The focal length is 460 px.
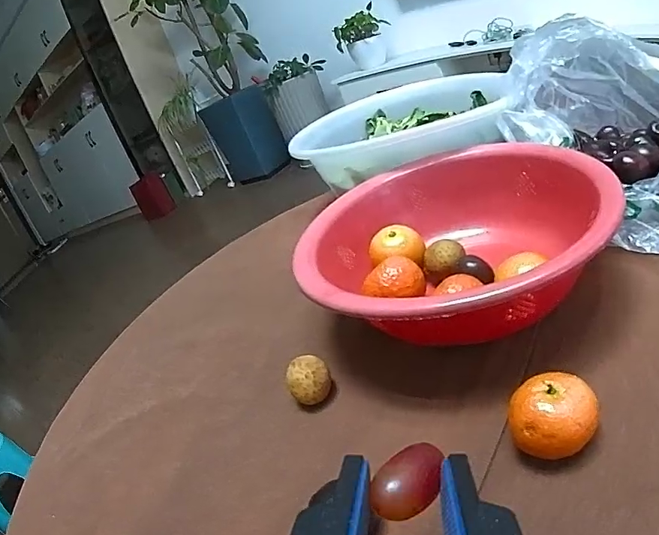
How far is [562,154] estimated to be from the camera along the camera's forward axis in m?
0.269

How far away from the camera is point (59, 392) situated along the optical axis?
5.604 ft

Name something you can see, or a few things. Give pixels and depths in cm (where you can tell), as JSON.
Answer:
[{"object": "red basket", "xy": [462, 241]}, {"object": "small dark-red grape", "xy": [406, 482], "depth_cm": 11.3}]

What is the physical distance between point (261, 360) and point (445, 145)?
0.208m

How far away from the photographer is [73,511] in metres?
0.251

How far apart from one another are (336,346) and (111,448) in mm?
185

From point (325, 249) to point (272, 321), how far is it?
0.268 ft

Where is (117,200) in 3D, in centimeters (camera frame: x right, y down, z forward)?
(-182.2, -62.9, 364.0)

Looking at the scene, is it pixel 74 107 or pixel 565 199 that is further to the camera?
pixel 74 107

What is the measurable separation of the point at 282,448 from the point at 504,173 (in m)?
0.238

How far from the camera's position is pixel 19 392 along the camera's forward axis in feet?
6.394

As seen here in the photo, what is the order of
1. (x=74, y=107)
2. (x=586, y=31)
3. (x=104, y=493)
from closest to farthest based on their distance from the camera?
(x=104, y=493) → (x=586, y=31) → (x=74, y=107)

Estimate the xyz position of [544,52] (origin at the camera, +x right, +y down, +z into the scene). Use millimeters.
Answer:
(156, -176, 303)

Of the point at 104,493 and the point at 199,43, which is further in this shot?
the point at 199,43

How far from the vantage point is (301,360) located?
24.9cm

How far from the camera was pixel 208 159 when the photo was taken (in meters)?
2.952

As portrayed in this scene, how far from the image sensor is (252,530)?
0.190 meters

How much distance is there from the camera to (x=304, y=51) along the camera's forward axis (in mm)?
2349
